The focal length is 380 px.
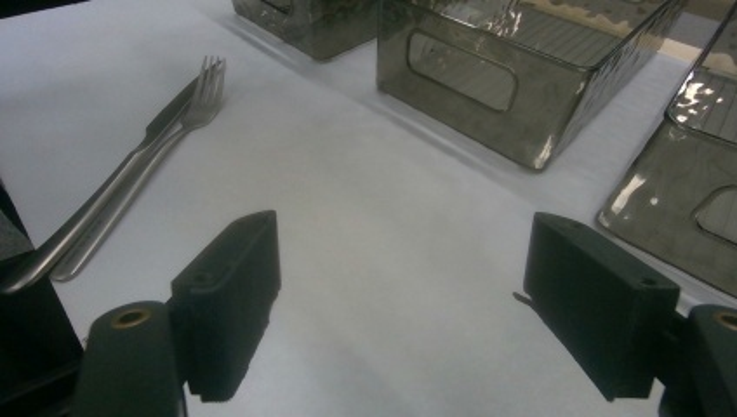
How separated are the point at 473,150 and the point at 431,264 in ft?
0.337

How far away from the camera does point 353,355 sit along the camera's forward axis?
0.566 feet

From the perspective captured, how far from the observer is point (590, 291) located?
7.8 centimetres

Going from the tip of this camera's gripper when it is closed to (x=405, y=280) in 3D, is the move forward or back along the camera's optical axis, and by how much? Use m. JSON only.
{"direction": "forward", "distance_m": 0.086}

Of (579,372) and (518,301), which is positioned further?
(518,301)

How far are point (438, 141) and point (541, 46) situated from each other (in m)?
0.187

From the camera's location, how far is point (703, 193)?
172 millimetres

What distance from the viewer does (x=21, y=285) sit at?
187mm

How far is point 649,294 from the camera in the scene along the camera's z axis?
0.067m

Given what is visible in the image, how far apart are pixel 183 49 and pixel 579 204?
1.169 feet

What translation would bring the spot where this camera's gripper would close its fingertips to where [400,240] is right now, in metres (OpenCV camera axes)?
(0.010, 0.012, 0.102)

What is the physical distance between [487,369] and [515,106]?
0.152 metres

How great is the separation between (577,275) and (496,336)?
0.109 m

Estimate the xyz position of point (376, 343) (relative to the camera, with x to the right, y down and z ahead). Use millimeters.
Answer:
(4, 63, 177)

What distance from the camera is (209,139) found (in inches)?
10.59

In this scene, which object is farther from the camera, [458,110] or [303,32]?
[303,32]

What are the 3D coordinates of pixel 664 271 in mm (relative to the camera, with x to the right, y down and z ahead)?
(160, 34, 202)

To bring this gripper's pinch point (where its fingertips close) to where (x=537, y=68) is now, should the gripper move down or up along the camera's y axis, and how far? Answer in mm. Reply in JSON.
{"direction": "up", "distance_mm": 84}

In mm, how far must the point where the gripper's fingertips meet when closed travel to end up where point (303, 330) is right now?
94

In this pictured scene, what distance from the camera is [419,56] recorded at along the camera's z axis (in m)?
0.260

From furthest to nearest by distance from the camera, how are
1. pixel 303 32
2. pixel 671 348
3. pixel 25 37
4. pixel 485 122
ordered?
pixel 25 37 → pixel 303 32 → pixel 485 122 → pixel 671 348

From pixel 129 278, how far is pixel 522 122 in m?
0.240

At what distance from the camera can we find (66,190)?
0.769 ft

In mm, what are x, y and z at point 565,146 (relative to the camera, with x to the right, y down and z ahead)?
(139, -43, 263)

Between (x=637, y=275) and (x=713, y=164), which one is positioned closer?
(x=637, y=275)

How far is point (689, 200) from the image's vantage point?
0.178 m

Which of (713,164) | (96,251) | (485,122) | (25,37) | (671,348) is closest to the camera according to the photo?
(671,348)
